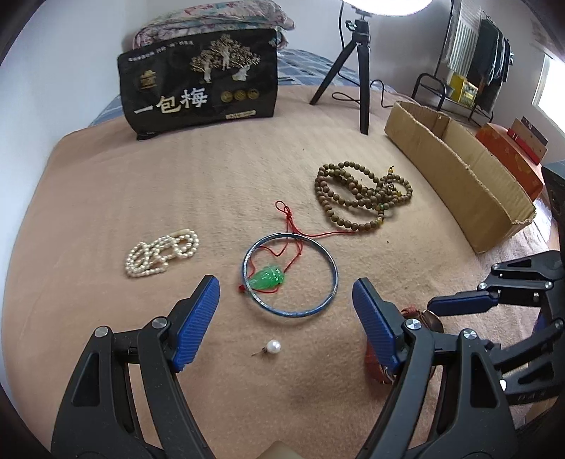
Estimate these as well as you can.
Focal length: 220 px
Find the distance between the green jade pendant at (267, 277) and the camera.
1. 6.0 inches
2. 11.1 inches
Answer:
1. 6.0 inches
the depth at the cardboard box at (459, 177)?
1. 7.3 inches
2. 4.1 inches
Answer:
1. 7.3 inches
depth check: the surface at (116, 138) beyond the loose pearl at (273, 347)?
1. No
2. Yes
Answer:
2. Yes
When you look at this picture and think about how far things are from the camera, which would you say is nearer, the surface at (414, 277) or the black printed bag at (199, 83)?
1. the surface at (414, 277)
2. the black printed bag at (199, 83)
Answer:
1. the surface at (414, 277)
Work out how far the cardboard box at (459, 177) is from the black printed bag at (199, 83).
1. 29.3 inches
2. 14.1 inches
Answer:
2. 14.1 inches
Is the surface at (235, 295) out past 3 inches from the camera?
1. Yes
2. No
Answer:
1. Yes
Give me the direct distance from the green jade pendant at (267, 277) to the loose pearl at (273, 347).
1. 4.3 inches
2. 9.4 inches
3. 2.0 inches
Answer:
3. 2.0 inches
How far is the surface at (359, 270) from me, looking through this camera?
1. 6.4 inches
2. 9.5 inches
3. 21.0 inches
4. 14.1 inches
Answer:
1. 6.4 inches
